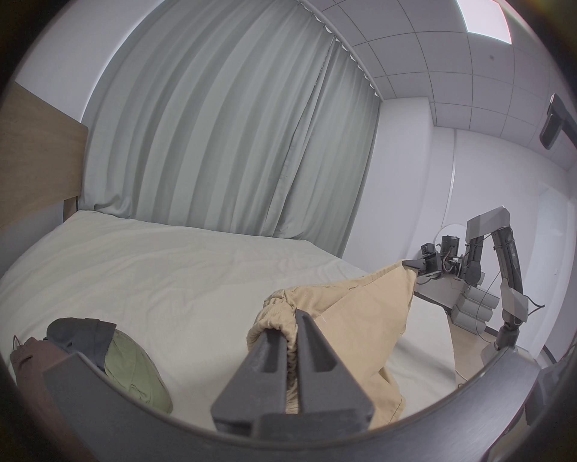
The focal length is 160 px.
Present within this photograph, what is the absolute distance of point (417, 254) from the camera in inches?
74.56

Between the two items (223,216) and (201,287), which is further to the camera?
(223,216)

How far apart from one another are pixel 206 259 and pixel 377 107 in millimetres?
3024

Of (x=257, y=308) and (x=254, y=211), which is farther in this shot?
(x=254, y=211)

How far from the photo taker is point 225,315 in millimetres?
358

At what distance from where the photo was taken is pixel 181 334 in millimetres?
251

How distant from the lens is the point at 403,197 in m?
1.792

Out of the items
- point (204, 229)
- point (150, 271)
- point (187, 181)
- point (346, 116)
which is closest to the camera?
point (150, 271)

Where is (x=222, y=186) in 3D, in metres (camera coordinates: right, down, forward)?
(-0.470, -0.320, 1.046)

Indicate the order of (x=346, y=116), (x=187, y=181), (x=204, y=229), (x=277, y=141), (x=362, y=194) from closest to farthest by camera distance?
(x=187, y=181), (x=204, y=229), (x=277, y=141), (x=346, y=116), (x=362, y=194)

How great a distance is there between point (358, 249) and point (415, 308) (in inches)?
59.55

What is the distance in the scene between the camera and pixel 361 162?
6.425 feet

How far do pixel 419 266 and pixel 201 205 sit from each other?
1194mm

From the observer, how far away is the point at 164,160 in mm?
759

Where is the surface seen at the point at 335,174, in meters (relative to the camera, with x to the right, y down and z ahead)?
(0.548, -0.662, 1.701)

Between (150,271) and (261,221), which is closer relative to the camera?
(150,271)

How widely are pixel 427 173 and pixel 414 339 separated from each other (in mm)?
2474

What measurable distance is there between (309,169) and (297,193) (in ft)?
0.876

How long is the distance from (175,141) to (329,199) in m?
1.595

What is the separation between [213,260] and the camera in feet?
2.097

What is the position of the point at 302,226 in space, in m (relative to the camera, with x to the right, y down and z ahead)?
(0.150, -0.050, 1.649)

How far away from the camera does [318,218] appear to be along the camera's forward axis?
178.4cm

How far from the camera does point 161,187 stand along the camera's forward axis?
800mm
